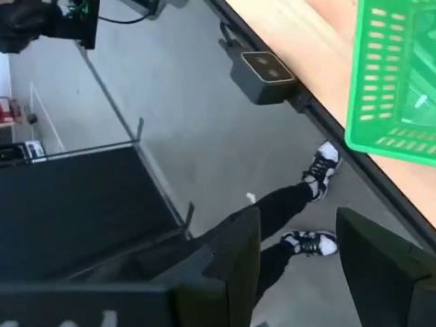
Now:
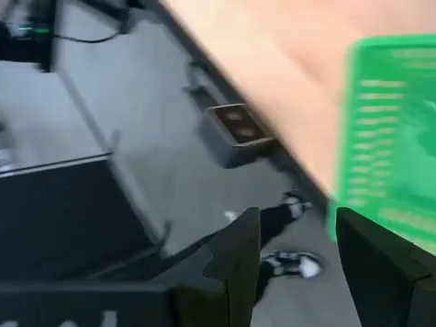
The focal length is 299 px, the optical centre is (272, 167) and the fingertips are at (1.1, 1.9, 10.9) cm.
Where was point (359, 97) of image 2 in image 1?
[368, 22]
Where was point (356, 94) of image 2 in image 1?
[366, 18]
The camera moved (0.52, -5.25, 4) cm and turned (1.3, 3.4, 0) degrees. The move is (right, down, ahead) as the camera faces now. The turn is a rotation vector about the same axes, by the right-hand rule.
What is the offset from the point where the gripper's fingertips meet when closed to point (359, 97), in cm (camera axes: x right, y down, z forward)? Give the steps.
In image 1: (368, 22)
Lens distortion: small
Without the rotation = (368, 22) rotated by (-1.3, -3.4, 0) degrees = (348, 33)
Parallax in y = 33 - 97 = -64 px
Pixels from centre = 33 - 167 = -134 px
Depth = (focal length * move down - pixels from centre * move ahead) / parallax = (299 * (-5.25) - (-134) * 4) / (-64) = (-1569.75 - (-536)) / (-64) = -1033.75 / (-64) = 16.2 cm
Right of the camera = (x - centre x) * depth / focal length = (359 - 272) * 16.2 / 299 = 4.7 cm
Down from the camera = (y - centre y) * depth / focal length = (97 - 167) * 16.2 / 299 = -3.8 cm
Offset = (right, down, depth) - fingertips = (4.7, -3.8, 16.2) - (1.1, 1.9, 10.9) = (3.6, -5.7, 5.3) cm
If I closed now, would that point be between the fingertips? no
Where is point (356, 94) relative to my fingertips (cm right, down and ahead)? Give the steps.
In image 1: (366, 18)
Lens distortion: small
Without the rotation = (366, 18) rotated by (-1.3, -3.4, 0) degrees = (346, 29)
Parallax in y = 29 - 94 = -65 px
Pixels from centre = 29 - 167 = -138 px
Depth = (focal length * move down - pixels from centre * move ahead) / parallax = (299 * (-5.25) - (-138) * 4) / (-65) = (-1569.75 - (-552)) / (-65) = -1017.75 / (-65) = 15.7 cm
Right of the camera = (x - centre x) * depth / focal length = (356 - 272) * 15.7 / 299 = 4.4 cm
Down from the camera = (y - centre y) * depth / focal length = (94 - 167) * 15.7 / 299 = -3.8 cm
Offset = (right, down, depth) - fingertips = (4.4, -3.8, 15.7) - (1.1, 1.9, 10.9) = (3.3, -5.7, 4.8) cm
If I closed now, would that point be between the fingertips? no
